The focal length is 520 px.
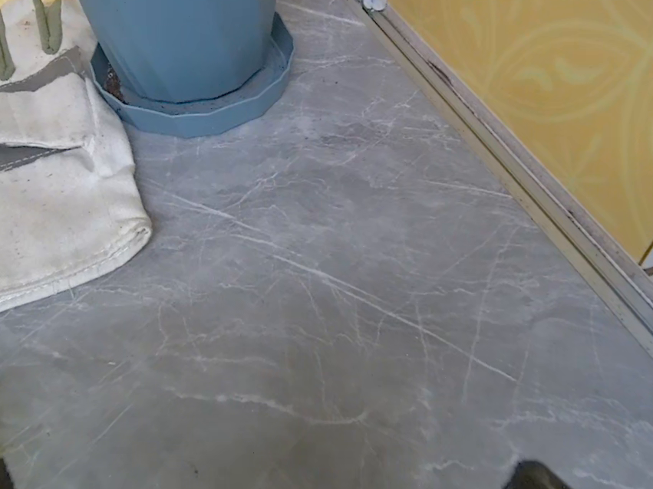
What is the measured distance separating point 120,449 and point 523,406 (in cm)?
16.9

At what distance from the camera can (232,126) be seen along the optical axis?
12.46 inches

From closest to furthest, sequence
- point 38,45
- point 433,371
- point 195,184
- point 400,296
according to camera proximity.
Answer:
point 433,371
point 400,296
point 195,184
point 38,45

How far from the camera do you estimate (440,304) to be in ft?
0.87

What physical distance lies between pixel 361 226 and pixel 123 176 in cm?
13.6

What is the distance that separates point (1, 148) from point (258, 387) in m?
0.21

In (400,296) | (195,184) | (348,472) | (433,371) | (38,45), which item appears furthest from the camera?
(38,45)

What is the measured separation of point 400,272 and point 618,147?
0.17 meters

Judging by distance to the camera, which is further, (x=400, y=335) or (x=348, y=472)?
(x=400, y=335)

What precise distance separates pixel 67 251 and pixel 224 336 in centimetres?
9.2

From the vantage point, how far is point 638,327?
0.27 meters

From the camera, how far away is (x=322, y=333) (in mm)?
249

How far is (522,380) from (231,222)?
0.504 ft

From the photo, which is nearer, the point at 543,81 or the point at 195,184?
the point at 195,184

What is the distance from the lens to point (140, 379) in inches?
8.84

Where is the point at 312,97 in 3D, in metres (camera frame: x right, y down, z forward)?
(-0.011, -0.093, 0.347)

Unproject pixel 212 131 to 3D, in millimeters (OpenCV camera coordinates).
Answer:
(-72, -66, 312)

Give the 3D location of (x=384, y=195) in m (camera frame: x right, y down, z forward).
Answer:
(0.031, -0.027, 0.303)

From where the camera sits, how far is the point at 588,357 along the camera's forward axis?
0.26m

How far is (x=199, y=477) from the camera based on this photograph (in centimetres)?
20.7

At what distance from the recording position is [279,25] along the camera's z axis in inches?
13.82

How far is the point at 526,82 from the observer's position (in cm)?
38.0

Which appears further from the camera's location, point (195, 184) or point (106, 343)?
point (195, 184)
